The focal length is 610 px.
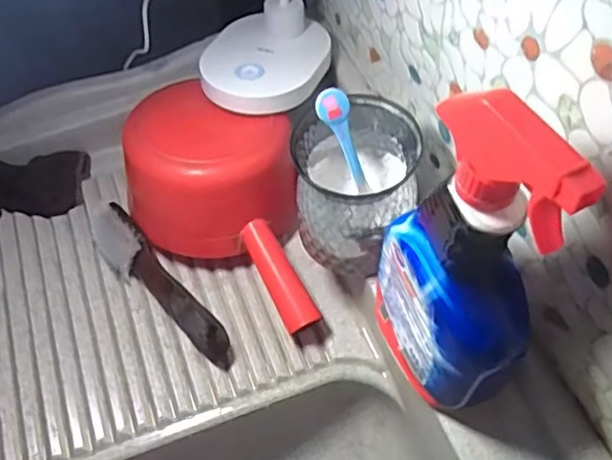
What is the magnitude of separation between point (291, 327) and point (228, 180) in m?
0.146

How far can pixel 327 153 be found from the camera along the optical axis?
0.551 metres

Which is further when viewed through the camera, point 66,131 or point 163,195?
point 66,131

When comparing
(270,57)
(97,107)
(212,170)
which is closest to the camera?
(212,170)

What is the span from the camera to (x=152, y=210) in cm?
57.9

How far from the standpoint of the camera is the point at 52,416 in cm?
53.4

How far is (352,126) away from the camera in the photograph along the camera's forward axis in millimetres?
506

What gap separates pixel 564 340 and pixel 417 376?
0.351 feet

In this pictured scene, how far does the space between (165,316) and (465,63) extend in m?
0.361

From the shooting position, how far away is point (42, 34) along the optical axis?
1.904 ft

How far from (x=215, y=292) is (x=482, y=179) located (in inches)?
14.38

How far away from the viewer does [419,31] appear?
0.469 metres

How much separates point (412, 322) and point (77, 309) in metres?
0.334

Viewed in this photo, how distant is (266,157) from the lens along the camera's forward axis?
0.553m

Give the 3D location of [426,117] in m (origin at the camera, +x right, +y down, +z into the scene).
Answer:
(0.102, -0.095, 0.514)

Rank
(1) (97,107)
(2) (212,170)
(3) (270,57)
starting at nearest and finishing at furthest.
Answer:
(2) (212,170), (3) (270,57), (1) (97,107)

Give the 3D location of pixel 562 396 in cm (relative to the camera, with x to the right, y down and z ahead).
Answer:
(19.2, 12.4, 45.4)

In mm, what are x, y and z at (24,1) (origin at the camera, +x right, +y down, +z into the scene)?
(-249, -201, 536)

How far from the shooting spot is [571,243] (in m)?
0.377

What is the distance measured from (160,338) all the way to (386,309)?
22.4 cm

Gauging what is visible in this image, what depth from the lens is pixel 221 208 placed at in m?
0.556

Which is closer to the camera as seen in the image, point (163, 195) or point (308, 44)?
point (163, 195)

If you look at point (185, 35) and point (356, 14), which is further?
point (185, 35)
